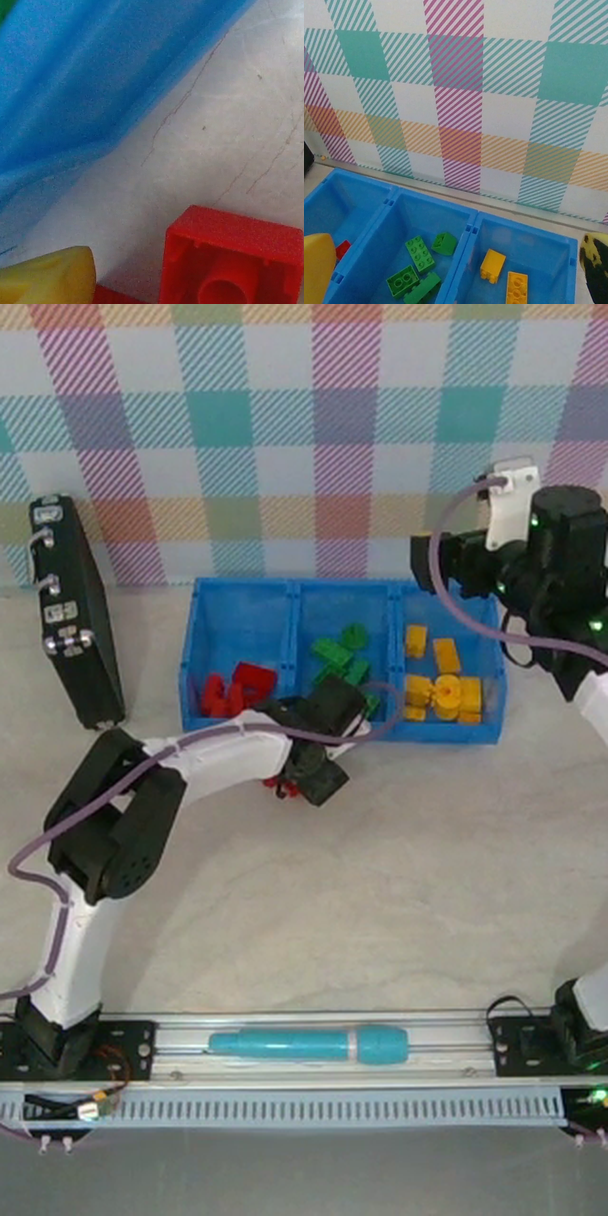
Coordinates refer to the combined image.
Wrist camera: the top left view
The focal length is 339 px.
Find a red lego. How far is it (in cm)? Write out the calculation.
Location: (234, 273)
Edge pixels: (162, 272), (298, 288)
Apparent size = √((298 - 162)² + (288 - 272)²) = 137 px
Real size ≈ 3.2 cm
Distance from the camera = focal length × real size / apparent size = 339 × 3.2 / 137 = 7.9 cm
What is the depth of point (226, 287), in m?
0.085
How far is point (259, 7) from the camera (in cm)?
8.9
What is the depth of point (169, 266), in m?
0.082
